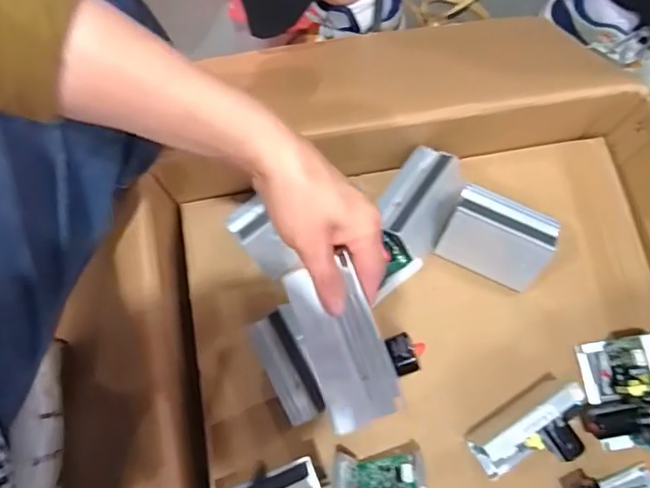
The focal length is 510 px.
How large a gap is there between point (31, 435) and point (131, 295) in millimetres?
166

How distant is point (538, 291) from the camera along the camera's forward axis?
1.923 ft

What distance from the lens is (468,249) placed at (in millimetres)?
571

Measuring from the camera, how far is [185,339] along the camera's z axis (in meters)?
0.568

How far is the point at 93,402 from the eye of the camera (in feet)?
1.754

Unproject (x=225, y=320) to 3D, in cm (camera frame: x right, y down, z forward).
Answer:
(-11.2, 8.7, 57.9)

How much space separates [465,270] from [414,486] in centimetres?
24.0

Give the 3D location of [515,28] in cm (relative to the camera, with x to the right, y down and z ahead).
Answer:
(25.9, -29.4, 68.4)

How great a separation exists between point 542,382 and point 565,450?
0.254 feet

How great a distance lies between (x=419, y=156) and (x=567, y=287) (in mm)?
232

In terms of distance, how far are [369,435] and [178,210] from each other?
1.116 feet

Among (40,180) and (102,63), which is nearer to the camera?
(102,63)

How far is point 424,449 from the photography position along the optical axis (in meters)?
0.547

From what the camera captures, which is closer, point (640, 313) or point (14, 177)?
point (14, 177)

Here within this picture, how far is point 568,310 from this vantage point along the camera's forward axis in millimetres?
578

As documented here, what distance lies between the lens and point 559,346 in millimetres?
566

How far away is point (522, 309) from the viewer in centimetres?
58.0

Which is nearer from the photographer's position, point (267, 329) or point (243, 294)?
point (267, 329)

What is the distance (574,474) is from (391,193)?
0.358 meters

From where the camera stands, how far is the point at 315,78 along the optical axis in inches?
24.48

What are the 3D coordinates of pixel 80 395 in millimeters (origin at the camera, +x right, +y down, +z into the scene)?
(-258, 160, 543)

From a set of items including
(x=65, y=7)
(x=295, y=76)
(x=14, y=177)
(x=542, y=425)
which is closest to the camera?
(x=65, y=7)

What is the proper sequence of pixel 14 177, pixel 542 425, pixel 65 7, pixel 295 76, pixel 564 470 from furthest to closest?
pixel 295 76, pixel 564 470, pixel 542 425, pixel 14 177, pixel 65 7
